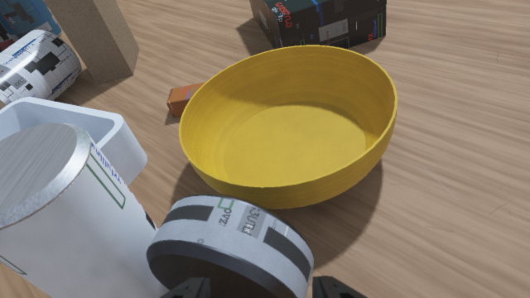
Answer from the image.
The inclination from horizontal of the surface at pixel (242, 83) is 75°.
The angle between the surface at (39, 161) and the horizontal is 0°.
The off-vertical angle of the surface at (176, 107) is 0°.
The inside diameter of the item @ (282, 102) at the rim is 15.7 centimetres.
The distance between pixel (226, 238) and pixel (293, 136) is 16.2 centimetres.
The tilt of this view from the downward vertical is 47°.
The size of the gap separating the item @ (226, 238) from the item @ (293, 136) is 2.7 centimetres.
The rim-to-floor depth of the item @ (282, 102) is 4.5 centimetres.
